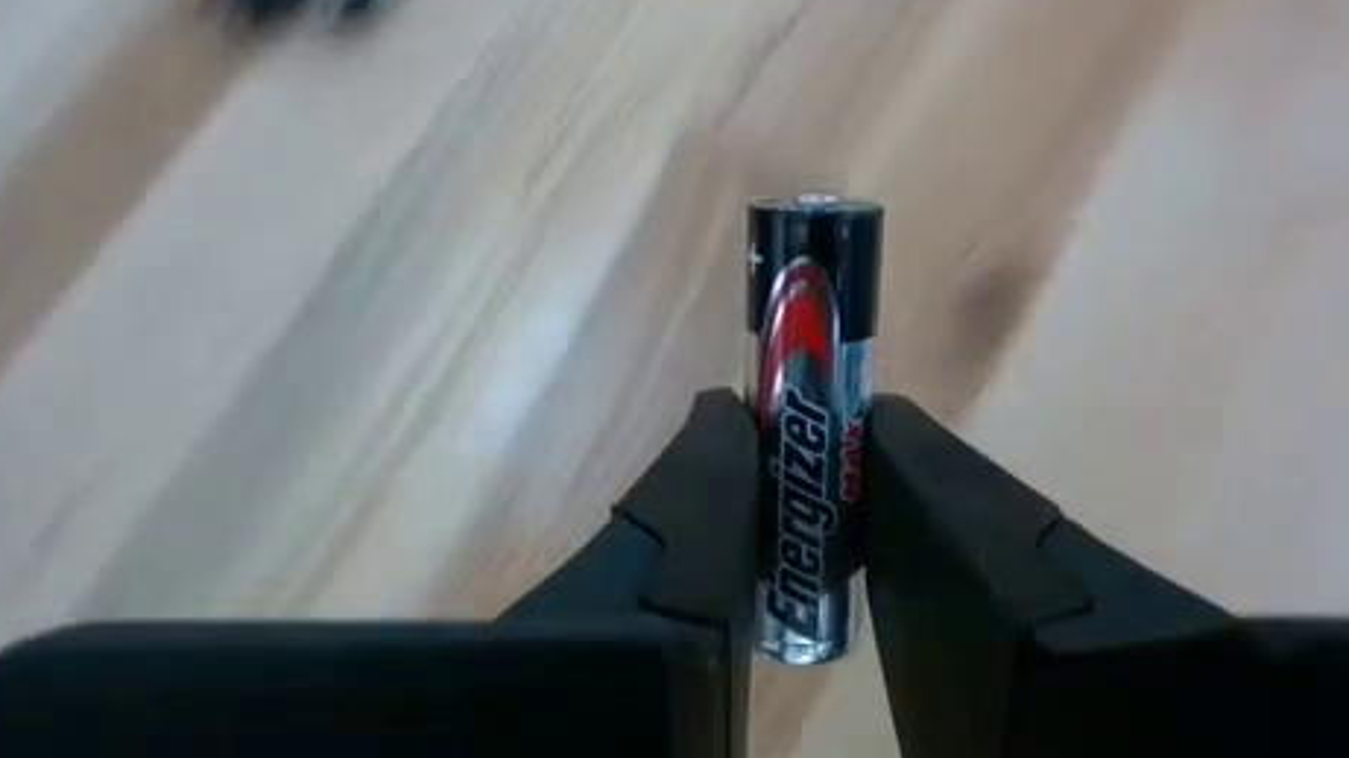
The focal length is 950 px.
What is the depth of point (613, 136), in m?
0.202
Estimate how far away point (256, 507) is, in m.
0.185
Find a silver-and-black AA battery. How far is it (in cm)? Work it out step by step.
Location: (814, 232)
Edge pixels: (791, 663), (817, 195)
Apparent span = sqrt((817 - 791)**2 + (663 - 195)**2) = 469 px
Physical span ~ 4.8 cm
Distance = focal length * physical span / apparent span = 950 * 4.8 / 469 = 9.7 cm
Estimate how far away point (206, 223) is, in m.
0.198
